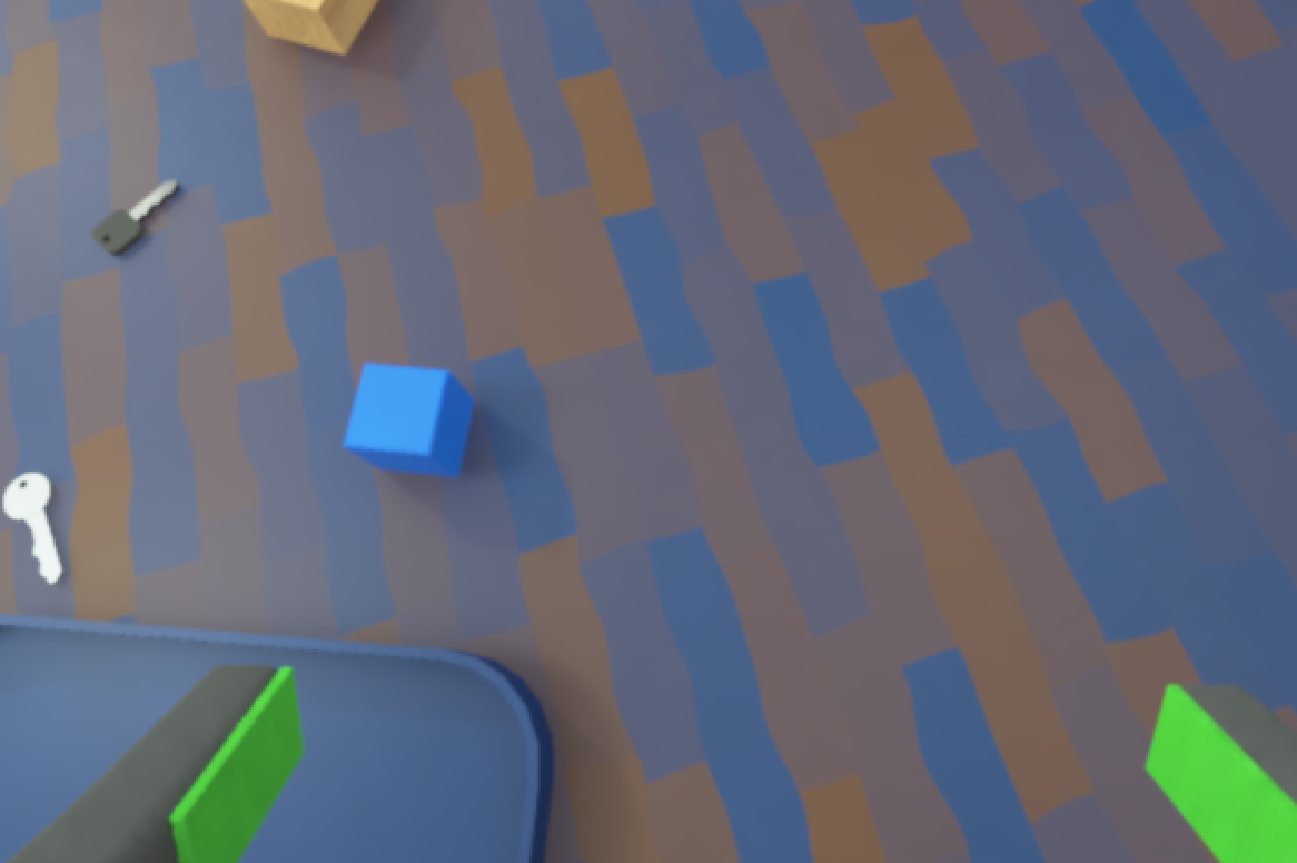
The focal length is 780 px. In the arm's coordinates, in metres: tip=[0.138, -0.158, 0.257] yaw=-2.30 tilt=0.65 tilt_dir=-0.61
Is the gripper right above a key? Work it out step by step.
Key: pixel (36, 514)
Going straight down, the gripper lands at: (727, 696)
Offset right in the picture ≈ -0.284 m
Offset up in the picture ≈ 0.066 m
Picture right, in the arm's axes = (cos(yaw), sin(yaw)) = (cos(-2.30), sin(-2.30)) = (-0.666, -0.746)
Picture up, in the arm's axes = (-sin(yaw), cos(yaw)) = (0.746, -0.666)
Move = offset right · picture right + offset up · picture up = -0.284 · (-0.666, -0.746) + 0.066 · (0.746, -0.666) = (0.238, 0.168) m
Target = tip + move = (0.138, -0.158) + (0.238, 0.168) = (0.376, 0.010) m
Distance to move = √(0.238² + 0.168²) = 0.291 m
Lined up (within 0.02 m)? 0.291 ≥ 0.02, so no
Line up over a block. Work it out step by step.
Block: pixel (410, 419)
Going straight down, the gripper lands at: (727, 696)
Offset right in the picture ≈ -0.118 m
Offset up in the picture ≈ 0.096 m
Picture right, in the arm's axes = (cos(yaw), sin(yaw)) = (cos(-2.30), sin(-2.30)) = (-0.666, -0.746)
Picture up, in the arm's axes = (-sin(yaw), cos(yaw)) = (0.746, -0.666)
Move = offset right · picture right + offset up · picture up = -0.118 · (-0.666, -0.746) + 0.096 · (0.746, -0.666) = (0.150, 0.024) m
Target = tip + move = (0.138, -0.158) + (0.150, 0.024) = (0.288, -0.134) m
Distance to move = √(0.150² + 0.024²) = 0.152 m
Lined up before the move (within 0.02 m)? 0.152 ≥ 0.02, so no
